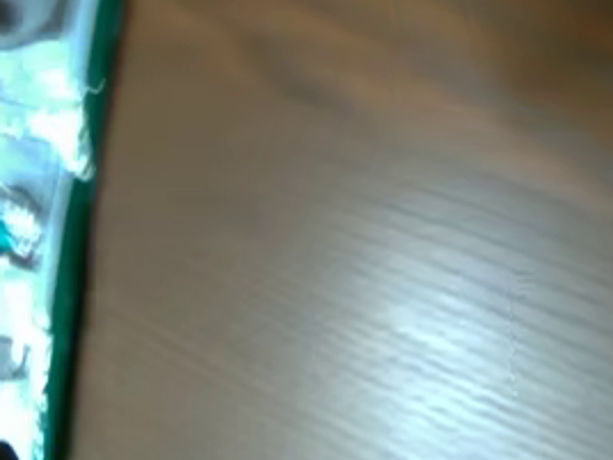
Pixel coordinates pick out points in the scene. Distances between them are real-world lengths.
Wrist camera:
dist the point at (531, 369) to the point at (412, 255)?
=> Around 39 mm.
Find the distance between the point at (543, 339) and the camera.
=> 167 mm from the camera.
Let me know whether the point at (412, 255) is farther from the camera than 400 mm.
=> No
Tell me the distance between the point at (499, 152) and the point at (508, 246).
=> Just about 22 mm.
